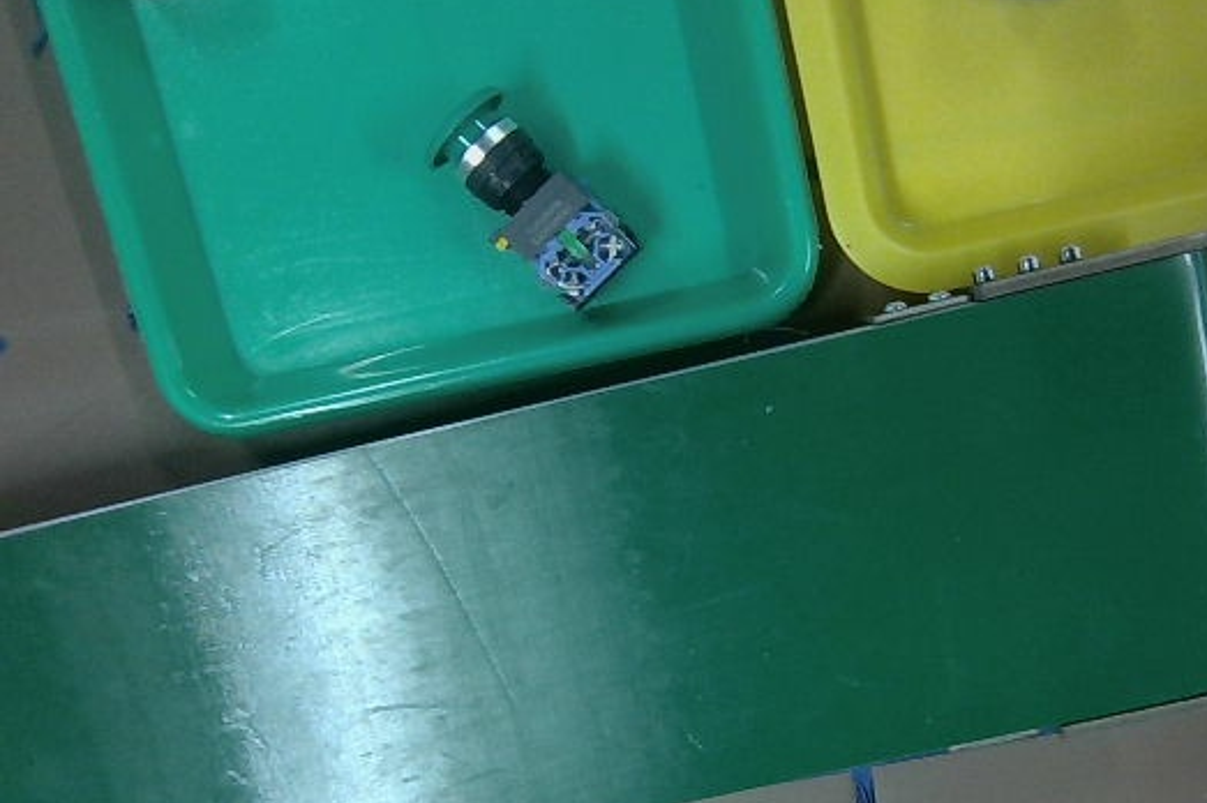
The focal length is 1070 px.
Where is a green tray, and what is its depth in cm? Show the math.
Location: (315, 273)
Edge pixels: (105, 210), (786, 85)
Size in pixels = sqrt((786 - 105)**2 + (210 - 85)**2) = 692 px
Actual size ~ 25.0 cm
Distance = focal length * actual size / size in pixels = 1070 * 25.0 / 692 = 38.7 cm
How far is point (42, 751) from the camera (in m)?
0.385
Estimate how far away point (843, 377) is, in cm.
35.3
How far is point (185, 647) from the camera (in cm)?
37.7
